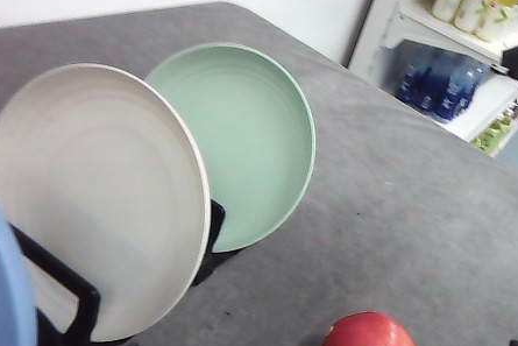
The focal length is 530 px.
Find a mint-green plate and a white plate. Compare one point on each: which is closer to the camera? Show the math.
Mint-green plate: pixel (245, 110), depth ≈ 53.0 cm
White plate: pixel (92, 164), depth ≈ 42.1 cm
Comparison: 42.1 < 53.0
Answer: white plate
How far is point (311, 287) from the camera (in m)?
0.557
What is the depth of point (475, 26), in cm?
154.7
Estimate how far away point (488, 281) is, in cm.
67.0
